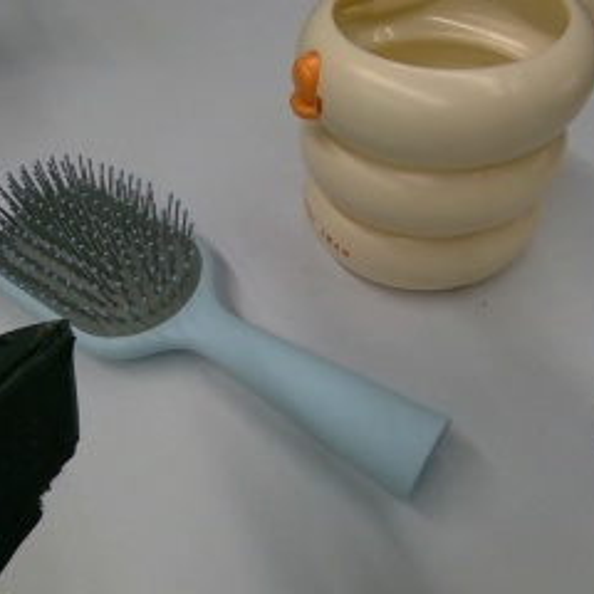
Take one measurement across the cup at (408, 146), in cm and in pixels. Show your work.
Physical span ≈ 9.5 cm
Edges: (303, 146), (565, 146)
Span in pixels = 565 − 303 = 262 px
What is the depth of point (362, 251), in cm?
21.9
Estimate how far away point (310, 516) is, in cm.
18.3
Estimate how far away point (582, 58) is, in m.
0.166
